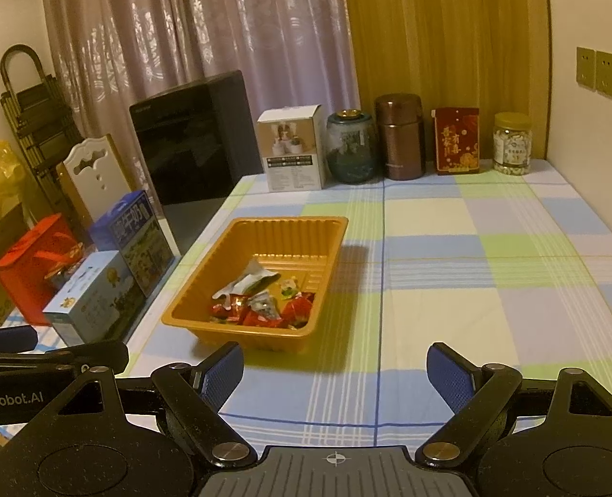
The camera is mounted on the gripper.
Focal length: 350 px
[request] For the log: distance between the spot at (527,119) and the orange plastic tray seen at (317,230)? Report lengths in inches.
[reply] My estimate is 23.4 inches.
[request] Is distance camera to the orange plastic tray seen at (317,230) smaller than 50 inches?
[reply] Yes
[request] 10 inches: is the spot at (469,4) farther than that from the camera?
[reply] Yes
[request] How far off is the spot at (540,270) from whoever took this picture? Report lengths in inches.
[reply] Looks like 19.0 inches.
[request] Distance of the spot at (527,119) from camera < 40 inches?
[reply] Yes
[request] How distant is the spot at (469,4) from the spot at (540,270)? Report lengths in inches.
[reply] About 25.2 inches apart.
